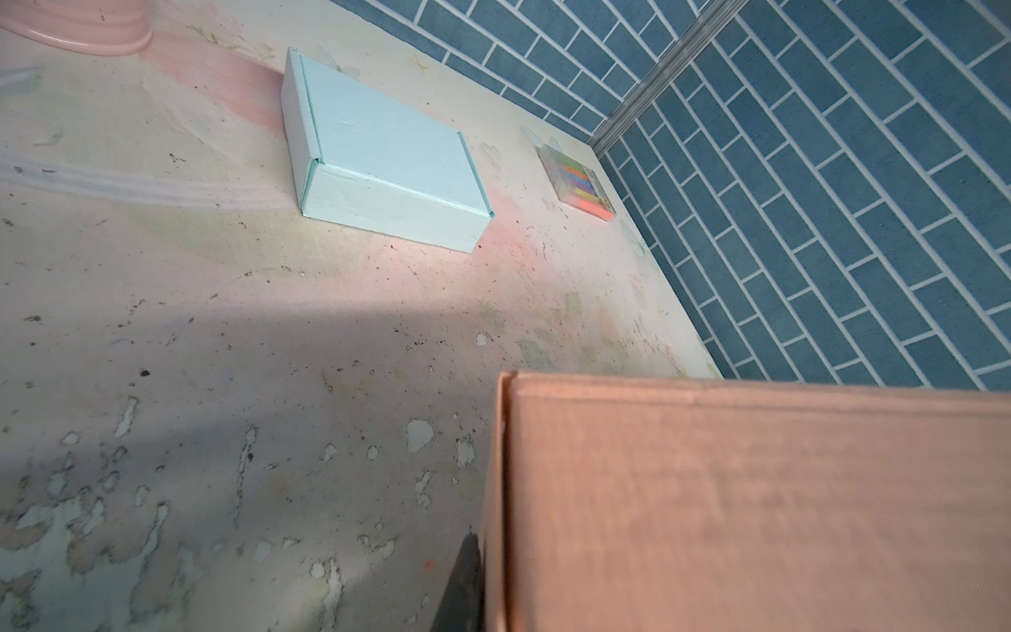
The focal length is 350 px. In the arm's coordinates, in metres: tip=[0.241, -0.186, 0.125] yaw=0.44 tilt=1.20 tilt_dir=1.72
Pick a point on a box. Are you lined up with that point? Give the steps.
Box: at (384, 172)
Going straight down, the gripper lands at: (340, 585)
Error right in the image: about -0.042 m (as if seen from straight overhead; perspective puts the point's pixel right of the landing spot)
Error up in the image: about 0.228 m
Image right, in the arm's axes = (cos(yaw), sin(yaw)) = (cos(0.44), sin(0.44)) = (0.905, 0.426)
Image up, in the arm's axes = (-sin(yaw), cos(yaw)) = (-0.426, 0.905)
Move = error right * image right + error up * image up = -0.042 * (0.905, 0.426) + 0.228 * (-0.426, 0.905) = (-0.135, 0.188) m
Target = tip + move = (0.241, -0.186) + (-0.135, 0.188) = (0.106, 0.002) m
Length of the move = sqrt((-0.135)^2 + 0.188^2) = 0.231 m
Lined up (within 0.02 m)? 0.231 >= 0.02, so no
